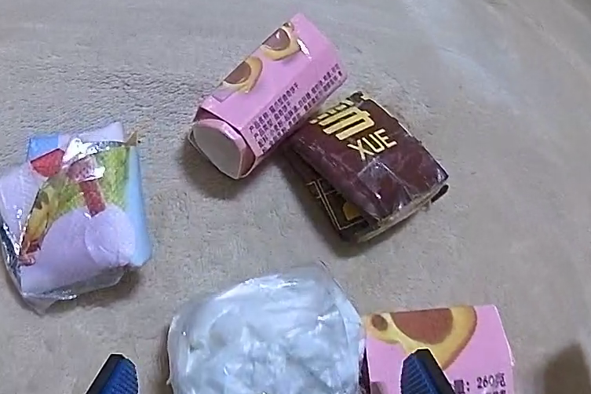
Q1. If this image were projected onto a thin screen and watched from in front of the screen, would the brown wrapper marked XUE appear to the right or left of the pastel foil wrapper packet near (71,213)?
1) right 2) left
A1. 1)

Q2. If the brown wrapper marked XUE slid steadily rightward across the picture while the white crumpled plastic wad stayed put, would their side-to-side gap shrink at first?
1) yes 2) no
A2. 2)

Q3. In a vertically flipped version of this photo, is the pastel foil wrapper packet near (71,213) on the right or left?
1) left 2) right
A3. 1)

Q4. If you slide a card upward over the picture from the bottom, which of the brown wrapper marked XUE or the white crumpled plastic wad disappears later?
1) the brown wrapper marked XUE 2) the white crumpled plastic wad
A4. 1)

